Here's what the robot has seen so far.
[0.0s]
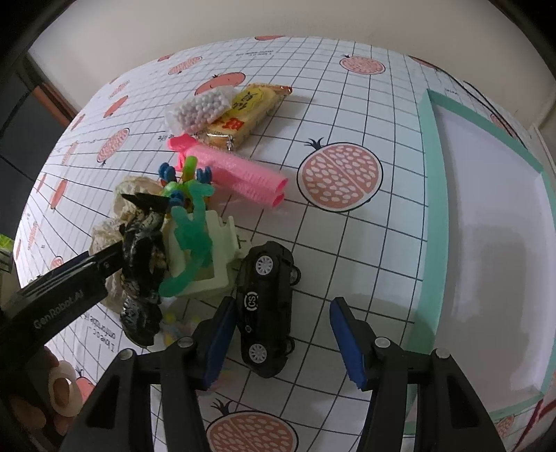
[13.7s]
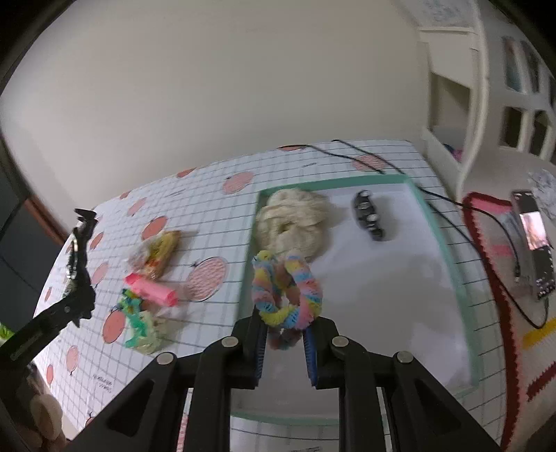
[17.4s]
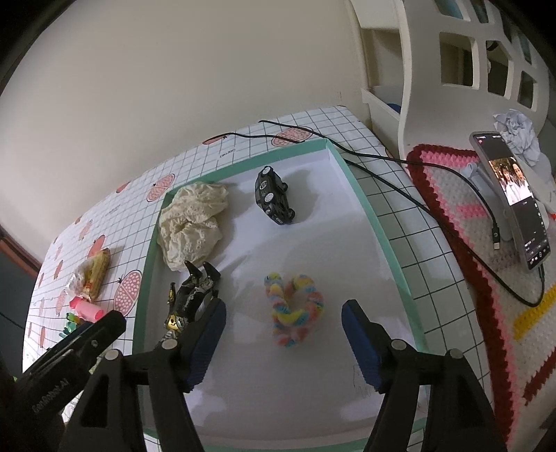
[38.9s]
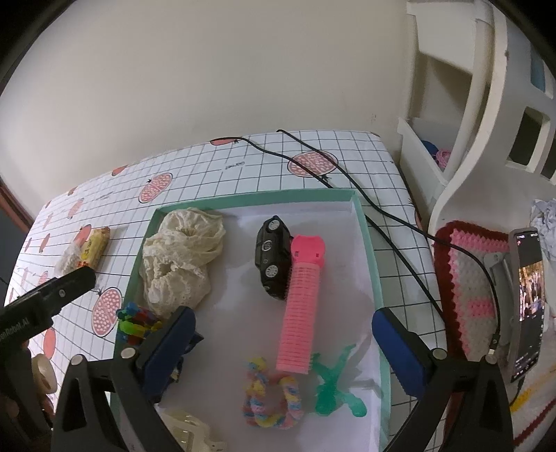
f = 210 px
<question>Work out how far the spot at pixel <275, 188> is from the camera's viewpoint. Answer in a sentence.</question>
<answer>The distance from the camera to the spot at pixel <275, 188> comes out to 242 millimetres.</answer>
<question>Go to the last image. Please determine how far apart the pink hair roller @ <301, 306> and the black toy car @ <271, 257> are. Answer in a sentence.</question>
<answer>The straight-line distance between the pink hair roller @ <301, 306> and the black toy car @ <271, 257> is 43 millimetres.</answer>
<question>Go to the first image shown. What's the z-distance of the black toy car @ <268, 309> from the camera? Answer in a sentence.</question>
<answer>The black toy car @ <268, 309> is at a depth of 100 millimetres.</answer>
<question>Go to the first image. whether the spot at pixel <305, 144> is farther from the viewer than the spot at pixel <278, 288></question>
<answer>Yep</answer>
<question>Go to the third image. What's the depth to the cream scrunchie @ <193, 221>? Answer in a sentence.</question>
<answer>Judging by eye, the cream scrunchie @ <193, 221> is 220 millimetres from the camera.</answer>
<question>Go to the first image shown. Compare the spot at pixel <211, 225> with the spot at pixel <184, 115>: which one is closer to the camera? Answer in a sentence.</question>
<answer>Between the spot at pixel <184, 115> and the spot at pixel <211, 225>, the nearer to the camera turns out to be the spot at pixel <211, 225>.</answer>
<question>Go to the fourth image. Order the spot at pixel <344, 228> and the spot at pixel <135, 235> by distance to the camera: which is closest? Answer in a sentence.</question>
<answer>Checking the spot at pixel <344, 228> against the spot at pixel <135, 235>, the one with less depth is the spot at pixel <344, 228>.</answer>
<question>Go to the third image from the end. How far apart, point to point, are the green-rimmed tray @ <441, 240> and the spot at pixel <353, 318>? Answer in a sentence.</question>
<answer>The spot at pixel <353, 318> lies at a distance from the green-rimmed tray @ <441, 240> of about 152 millimetres.</answer>
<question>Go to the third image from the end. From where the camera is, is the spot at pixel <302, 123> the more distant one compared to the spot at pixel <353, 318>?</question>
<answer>Yep</answer>
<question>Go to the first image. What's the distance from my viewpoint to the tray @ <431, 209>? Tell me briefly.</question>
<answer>The depth of the tray @ <431, 209> is 122 millimetres.</answer>
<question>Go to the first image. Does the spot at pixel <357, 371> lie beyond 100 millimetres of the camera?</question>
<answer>Nope</answer>
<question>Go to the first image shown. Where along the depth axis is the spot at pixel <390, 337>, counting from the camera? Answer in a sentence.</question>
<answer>Along the camera's viewing axis, the spot at pixel <390, 337> is 108 millimetres out.</answer>
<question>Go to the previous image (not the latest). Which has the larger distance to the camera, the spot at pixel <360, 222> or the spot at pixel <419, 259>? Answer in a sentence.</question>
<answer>Between the spot at pixel <360, 222> and the spot at pixel <419, 259>, the greater distance from the camera belongs to the spot at pixel <360, 222>.</answer>
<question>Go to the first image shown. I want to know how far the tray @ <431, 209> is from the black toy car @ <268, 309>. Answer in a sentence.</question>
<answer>As the crow flies, the tray @ <431, 209> to the black toy car @ <268, 309> is 130 millimetres.</answer>
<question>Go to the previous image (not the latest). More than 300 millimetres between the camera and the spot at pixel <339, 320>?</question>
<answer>Nope</answer>
